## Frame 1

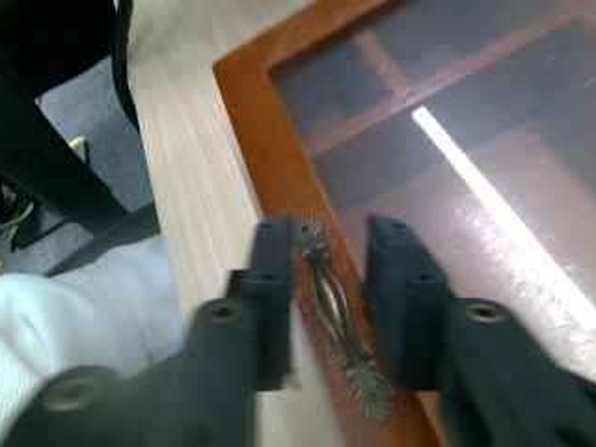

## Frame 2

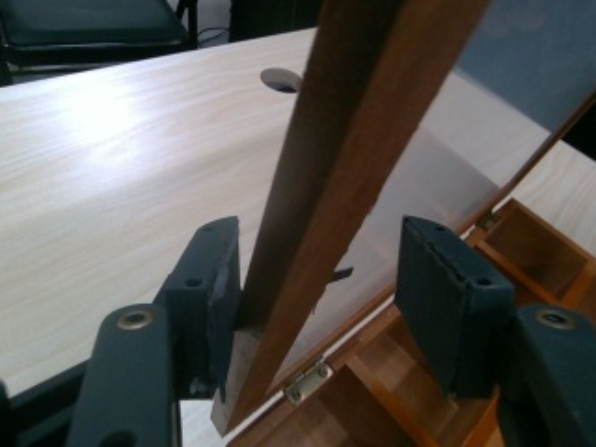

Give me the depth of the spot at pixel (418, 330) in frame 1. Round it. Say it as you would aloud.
eight centimetres
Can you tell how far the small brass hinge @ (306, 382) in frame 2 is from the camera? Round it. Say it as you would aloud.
eighteen centimetres
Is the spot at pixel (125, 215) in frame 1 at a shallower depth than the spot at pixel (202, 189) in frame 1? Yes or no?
no
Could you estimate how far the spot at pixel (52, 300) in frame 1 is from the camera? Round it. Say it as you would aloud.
thirty centimetres
